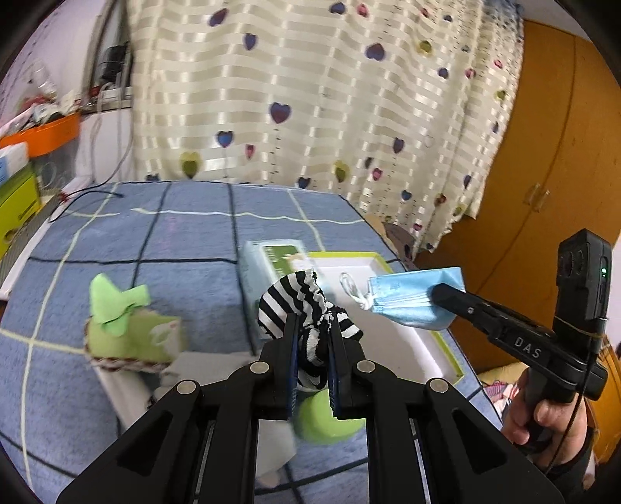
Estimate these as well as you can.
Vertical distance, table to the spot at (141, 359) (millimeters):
50
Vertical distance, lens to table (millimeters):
256
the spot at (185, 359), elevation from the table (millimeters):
57
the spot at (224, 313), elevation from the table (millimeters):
0
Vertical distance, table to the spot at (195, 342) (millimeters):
0
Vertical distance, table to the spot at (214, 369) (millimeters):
68
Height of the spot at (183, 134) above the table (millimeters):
120
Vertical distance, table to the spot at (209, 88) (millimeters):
247
